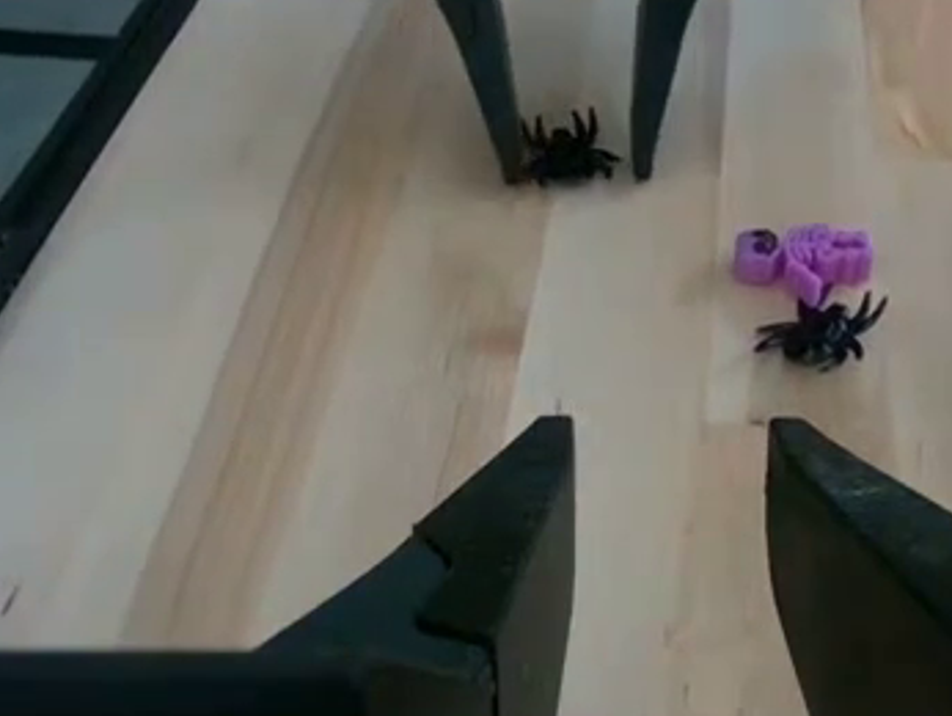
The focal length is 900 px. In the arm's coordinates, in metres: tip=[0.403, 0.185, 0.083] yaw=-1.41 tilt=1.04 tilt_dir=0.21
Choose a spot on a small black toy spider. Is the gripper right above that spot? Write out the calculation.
Small black toy spider: at (818, 337)
Where the gripper would land: (689, 687)
Offset right in the picture ≈ 0.035 m
Offset up in the picture ≈ 0.080 m
Picture right, in the arm's axes = (cos(yaw), sin(yaw)) = (cos(-1.41), sin(-1.41)) = (0.160, -0.987)
Picture up, in the arm's axes = (-sin(yaw), cos(yaw)) = (0.987, 0.160)
Move = offset right × picture right + offset up × picture up = 0.035 × (0.160, -0.987) + 0.080 × (0.987, 0.160) = (0.085, -0.022) m
Target = tip + move = (0.403, 0.185) + (0.085, -0.022) = (0.488, 0.163) m
Length of the move = √(0.085² + (-0.022)²) = 0.088 m
Lined up (within 0.02 m)? 0.088 ≥ 0.02, so no
